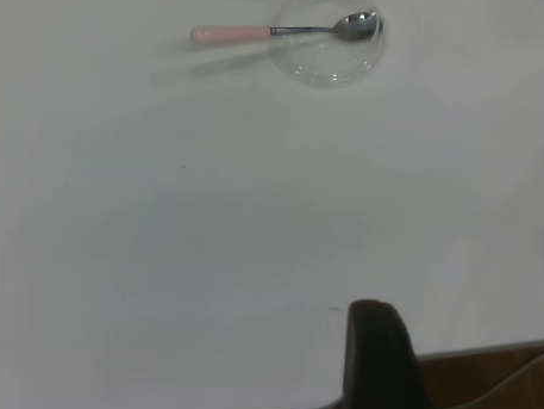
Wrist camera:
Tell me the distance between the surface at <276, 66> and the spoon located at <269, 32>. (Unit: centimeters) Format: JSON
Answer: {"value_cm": 2.6}
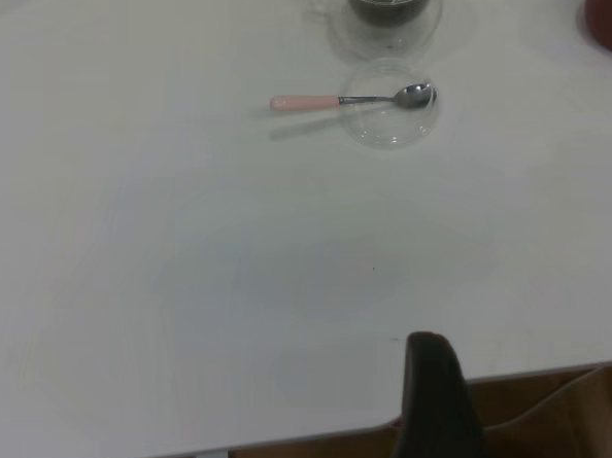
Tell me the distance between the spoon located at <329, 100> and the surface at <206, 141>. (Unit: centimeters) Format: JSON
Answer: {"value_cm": 11.4}
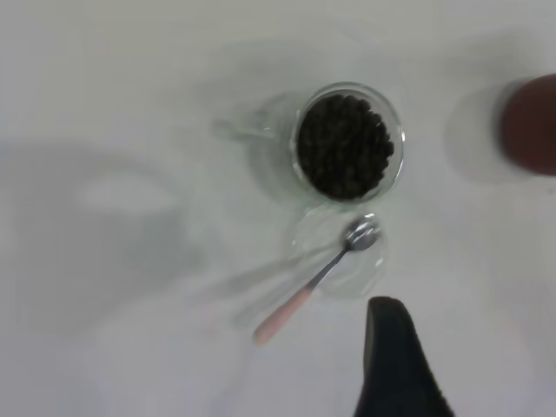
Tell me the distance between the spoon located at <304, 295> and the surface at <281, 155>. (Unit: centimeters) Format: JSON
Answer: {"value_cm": 12.0}
